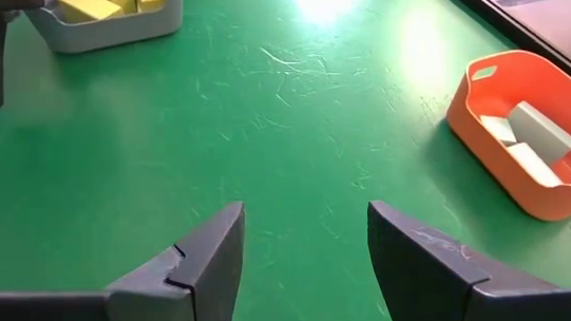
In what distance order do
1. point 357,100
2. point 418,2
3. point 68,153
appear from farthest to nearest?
point 418,2, point 357,100, point 68,153

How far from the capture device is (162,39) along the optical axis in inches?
14.77

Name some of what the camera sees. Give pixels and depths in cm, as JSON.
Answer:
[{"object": "orange tray", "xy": [494, 107], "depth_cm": 36.1}]

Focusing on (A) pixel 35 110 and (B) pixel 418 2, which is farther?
(B) pixel 418 2

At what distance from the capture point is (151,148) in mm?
291

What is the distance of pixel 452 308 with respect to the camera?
0.209 feet

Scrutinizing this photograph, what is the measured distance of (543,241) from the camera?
0.941ft

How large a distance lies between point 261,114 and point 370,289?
0.588ft

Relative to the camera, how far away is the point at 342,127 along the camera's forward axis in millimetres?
331

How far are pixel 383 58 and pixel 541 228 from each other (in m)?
0.231

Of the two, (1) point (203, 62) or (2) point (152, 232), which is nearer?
(2) point (152, 232)

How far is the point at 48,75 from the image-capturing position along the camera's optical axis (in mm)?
326

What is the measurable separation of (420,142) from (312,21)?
0.204 meters

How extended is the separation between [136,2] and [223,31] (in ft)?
0.314

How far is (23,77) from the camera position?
0.320 metres

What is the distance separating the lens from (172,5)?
0.349 metres

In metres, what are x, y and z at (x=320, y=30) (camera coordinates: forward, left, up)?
(0.418, -0.042, 0.157)

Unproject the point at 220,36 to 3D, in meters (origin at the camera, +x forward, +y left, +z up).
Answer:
(0.389, 0.074, 0.140)
